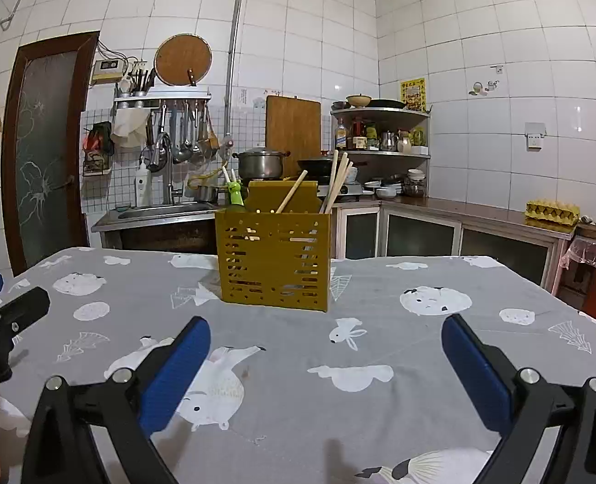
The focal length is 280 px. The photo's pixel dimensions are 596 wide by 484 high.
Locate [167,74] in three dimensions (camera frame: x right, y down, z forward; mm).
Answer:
(-809, -988, 1348)

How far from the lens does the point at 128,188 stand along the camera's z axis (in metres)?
1.431

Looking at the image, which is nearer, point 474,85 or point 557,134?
point 557,134

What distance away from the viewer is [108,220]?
1.046 meters

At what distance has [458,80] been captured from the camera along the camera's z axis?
1.512 m

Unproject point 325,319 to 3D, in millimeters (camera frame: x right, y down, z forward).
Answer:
(34, 97, 342)

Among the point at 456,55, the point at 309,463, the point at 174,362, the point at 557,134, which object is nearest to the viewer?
the point at 174,362

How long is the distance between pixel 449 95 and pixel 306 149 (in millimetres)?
1140

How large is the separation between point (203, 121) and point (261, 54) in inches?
25.35

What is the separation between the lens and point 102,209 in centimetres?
137.2

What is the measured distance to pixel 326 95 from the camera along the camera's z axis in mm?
1944

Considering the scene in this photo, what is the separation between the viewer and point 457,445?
0.460ft

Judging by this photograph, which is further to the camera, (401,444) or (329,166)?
(329,166)

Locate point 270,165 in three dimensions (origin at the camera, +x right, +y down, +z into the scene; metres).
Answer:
(-0.150, -0.396, 1.438)

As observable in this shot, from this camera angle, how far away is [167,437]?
0.158 metres

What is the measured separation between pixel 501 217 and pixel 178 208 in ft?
5.325

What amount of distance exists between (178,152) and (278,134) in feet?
2.260

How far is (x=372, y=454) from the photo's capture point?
0.491 feet

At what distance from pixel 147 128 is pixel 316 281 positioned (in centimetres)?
148.1

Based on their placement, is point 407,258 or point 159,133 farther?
point 159,133

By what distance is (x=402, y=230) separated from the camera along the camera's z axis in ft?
5.077

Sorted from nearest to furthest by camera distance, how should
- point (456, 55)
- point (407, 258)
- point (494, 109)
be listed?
point (407, 258) → point (494, 109) → point (456, 55)

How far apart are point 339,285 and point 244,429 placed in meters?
0.292
